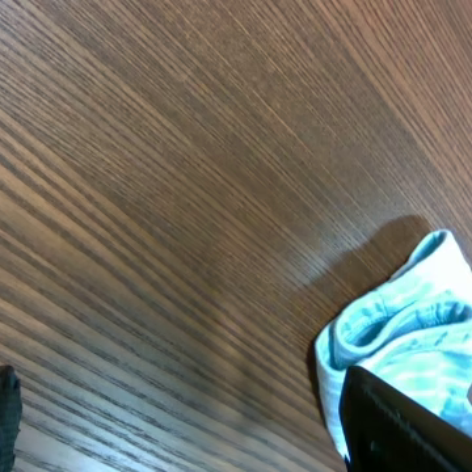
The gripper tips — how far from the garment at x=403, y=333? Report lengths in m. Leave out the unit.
0.184
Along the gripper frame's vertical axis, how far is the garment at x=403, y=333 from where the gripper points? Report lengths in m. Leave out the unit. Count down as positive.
0.078
